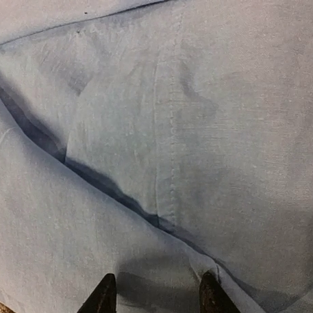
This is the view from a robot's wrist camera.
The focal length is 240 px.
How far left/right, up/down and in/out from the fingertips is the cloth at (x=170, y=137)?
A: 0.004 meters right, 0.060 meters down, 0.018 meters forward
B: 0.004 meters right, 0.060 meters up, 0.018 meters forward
B
